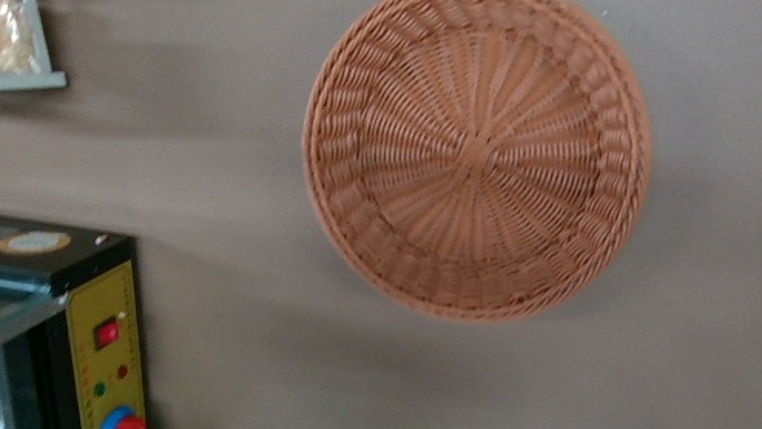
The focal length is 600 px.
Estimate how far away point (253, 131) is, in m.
0.577
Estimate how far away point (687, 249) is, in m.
0.562
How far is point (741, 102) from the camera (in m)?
0.514
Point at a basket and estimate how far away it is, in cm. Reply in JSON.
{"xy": [475, 147], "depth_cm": 54.3}
